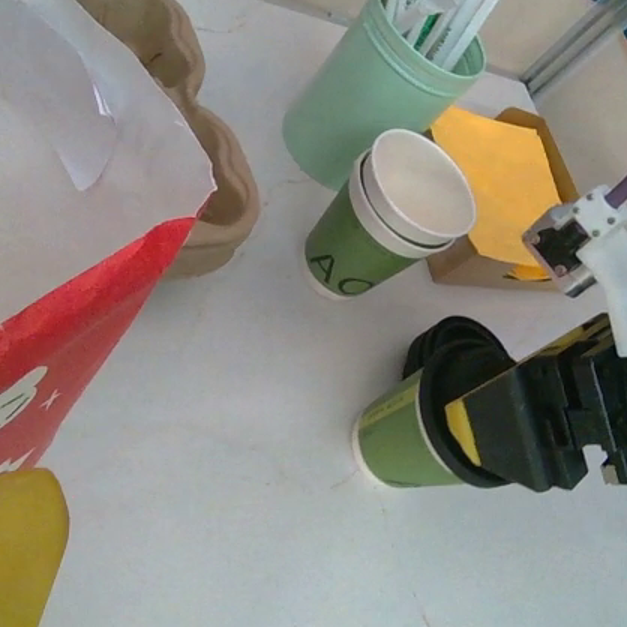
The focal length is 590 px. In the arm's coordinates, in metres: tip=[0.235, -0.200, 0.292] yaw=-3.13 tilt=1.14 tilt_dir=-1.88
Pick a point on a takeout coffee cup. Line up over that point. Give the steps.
Takeout coffee cup: pixel (408, 437)
Going straight down, the gripper lands at: (49, 616)
Offset right in the image ≈ 0.164 m
Offset up in the image ≈ 0.095 m
Image right, in the arm's axes = (cos(yaw), sin(yaw)) = (cos(-3.13), sin(-3.13)) = (-1.000, -0.012)
Image up, in the arm's axes = (-sin(yaw), cos(yaw)) = (0.012, -1.000)
Move = offset right * image right + offset up * image up = 0.164 * (-1.000, -0.012) + 0.095 * (0.012, -1.000) = (-0.163, -0.097) m
New position = tip + move = (0.235, -0.200) + (-0.163, -0.097) = (0.072, -0.297) m
Distance to move = sqrt((-0.163)^2 + (-0.097)^2) = 0.190 m
Lined up before the move (within 0.02 m)? 0.190 >= 0.02, so no
